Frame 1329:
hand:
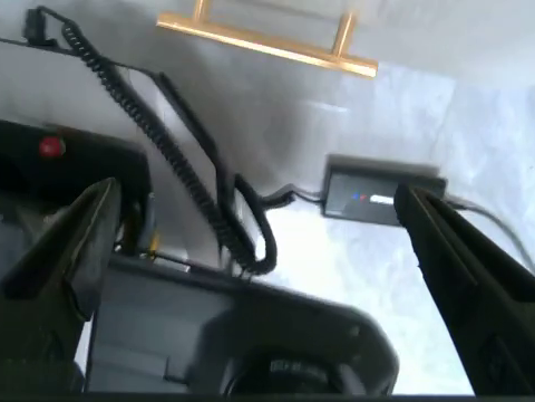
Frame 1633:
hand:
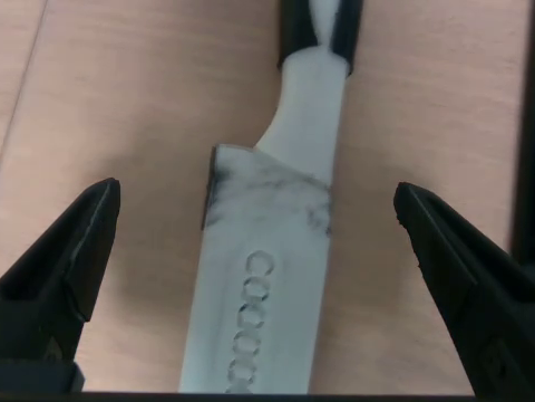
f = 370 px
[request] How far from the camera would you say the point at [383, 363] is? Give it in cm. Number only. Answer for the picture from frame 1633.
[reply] 14.4
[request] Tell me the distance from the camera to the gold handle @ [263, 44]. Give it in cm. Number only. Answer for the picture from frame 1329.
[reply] 66.7
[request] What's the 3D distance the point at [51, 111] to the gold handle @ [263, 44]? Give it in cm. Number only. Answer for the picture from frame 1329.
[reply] 38.6
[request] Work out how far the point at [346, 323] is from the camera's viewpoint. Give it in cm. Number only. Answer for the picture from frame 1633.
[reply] 14.3
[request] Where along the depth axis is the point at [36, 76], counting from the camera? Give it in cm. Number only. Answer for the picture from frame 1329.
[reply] 44.8
